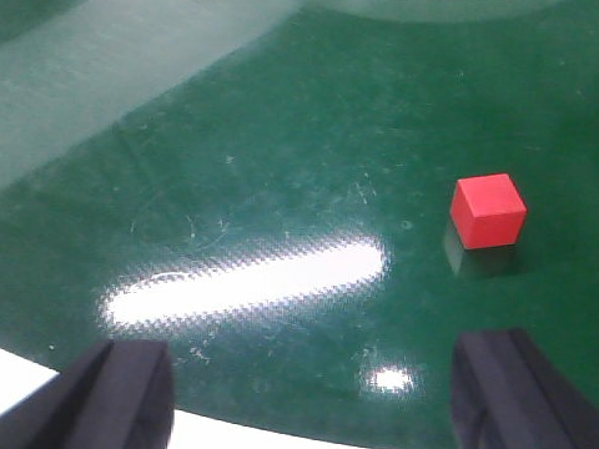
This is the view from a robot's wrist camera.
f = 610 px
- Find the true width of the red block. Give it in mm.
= 49
